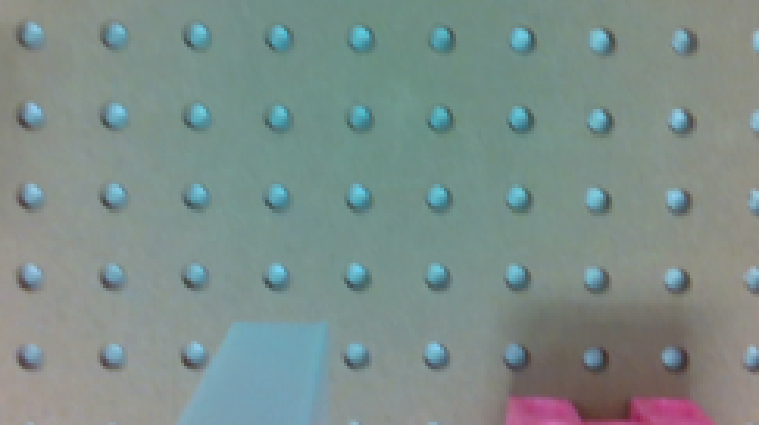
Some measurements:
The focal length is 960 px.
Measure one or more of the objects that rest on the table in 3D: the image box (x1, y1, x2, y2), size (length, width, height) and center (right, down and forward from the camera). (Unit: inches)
- pink plastic block: [631, 397, 712, 425], [0.8, 0.2, 0.8], [3.4, 2.3, 12.0] in

